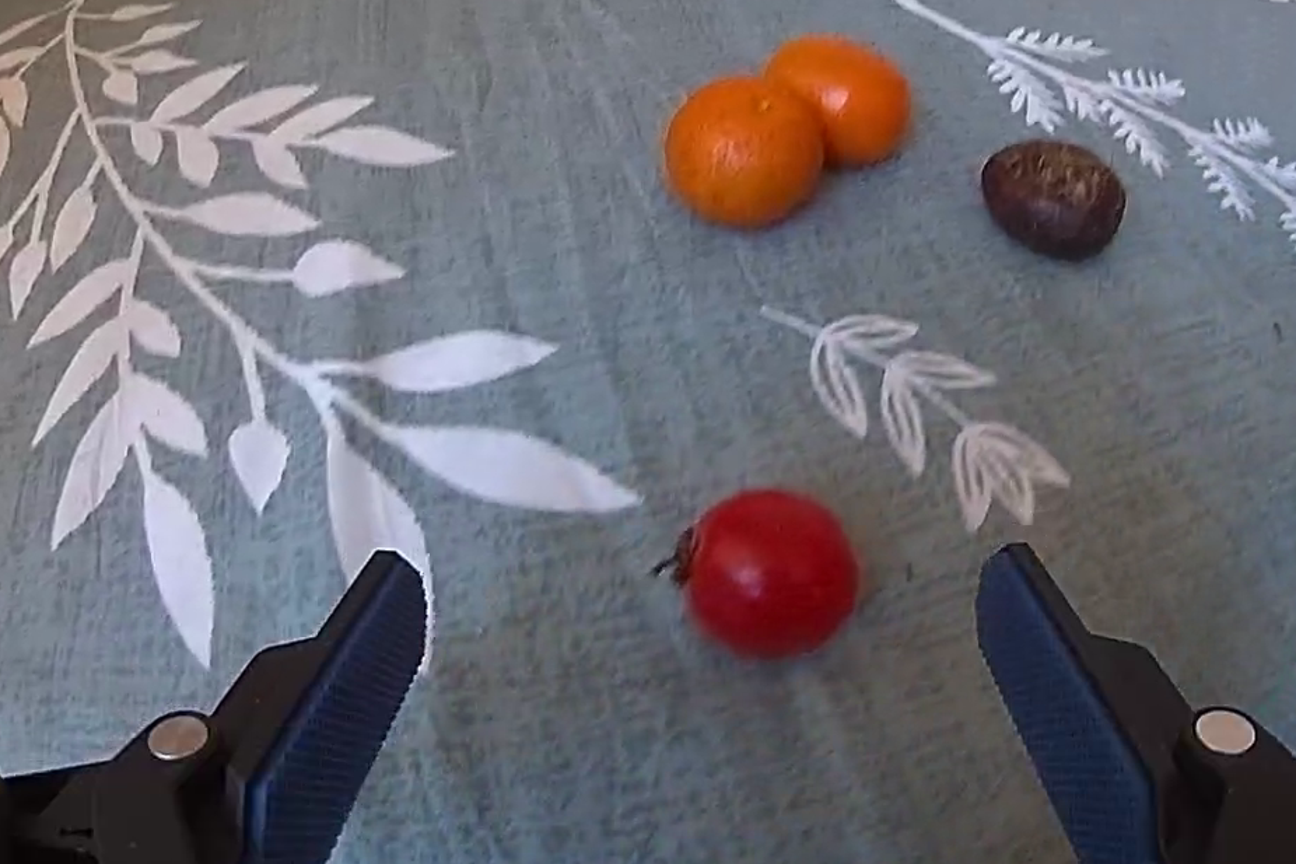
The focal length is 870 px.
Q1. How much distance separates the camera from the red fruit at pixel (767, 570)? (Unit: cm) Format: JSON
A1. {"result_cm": 13.1}

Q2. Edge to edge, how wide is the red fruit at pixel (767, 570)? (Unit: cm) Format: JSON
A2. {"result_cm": 2.8}

